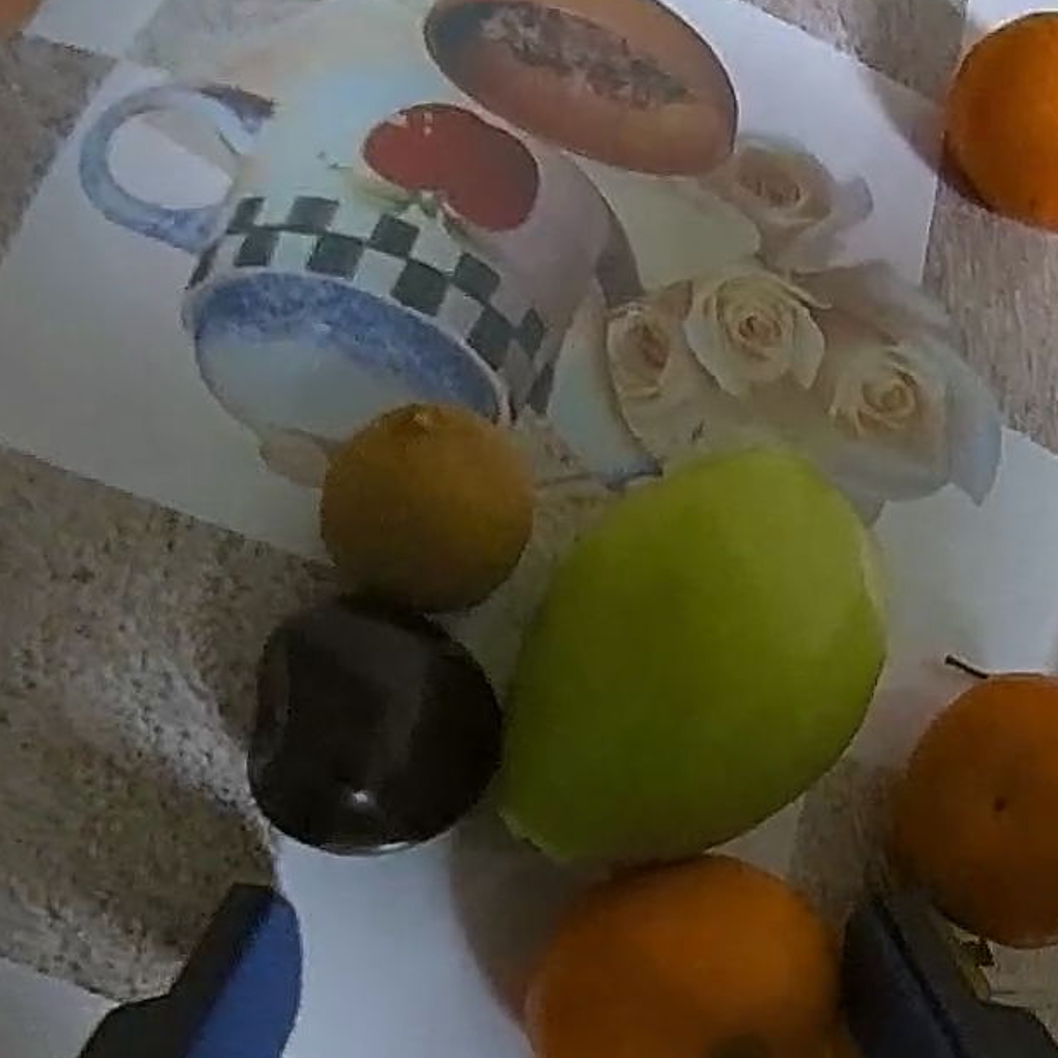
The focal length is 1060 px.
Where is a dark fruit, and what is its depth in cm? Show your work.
Position in the image: (378, 721)
Endpoints: (358, 854), (394, 608)
Size in pixels = √((394 − 358)² + (854 − 608)²) = 249 px
True size ≈ 2.7 cm
Depth = focal length × true size / size in pixels = 1060 × 2.7 / 249 = 11.5 cm
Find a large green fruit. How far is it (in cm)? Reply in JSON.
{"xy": [703, 643], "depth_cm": 11.0}
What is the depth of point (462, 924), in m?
0.132
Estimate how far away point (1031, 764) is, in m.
0.125
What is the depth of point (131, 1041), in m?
0.077
